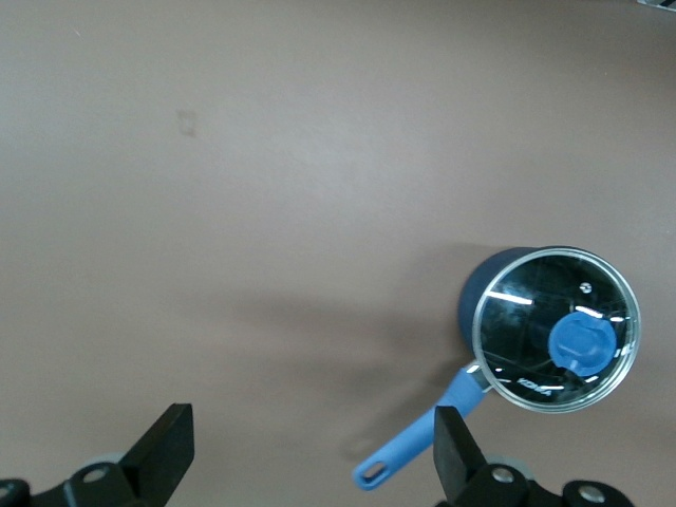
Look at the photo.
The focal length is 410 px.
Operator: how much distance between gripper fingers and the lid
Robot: approx. 28.3cm
